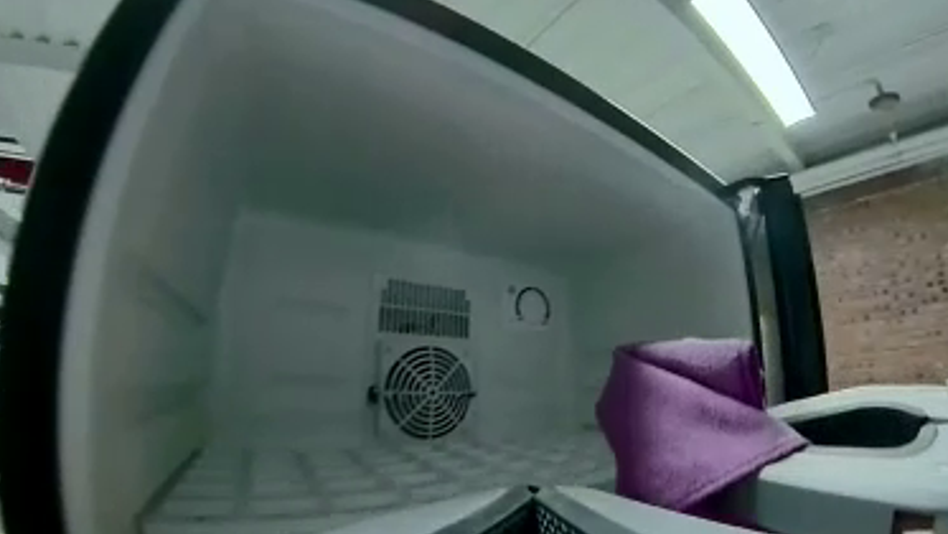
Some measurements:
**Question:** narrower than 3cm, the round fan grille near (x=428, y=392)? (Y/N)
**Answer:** N

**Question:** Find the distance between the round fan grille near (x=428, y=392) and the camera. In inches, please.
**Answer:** About 12.7in from the camera.

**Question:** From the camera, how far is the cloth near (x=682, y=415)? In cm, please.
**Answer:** Somewhere near 14.5cm.

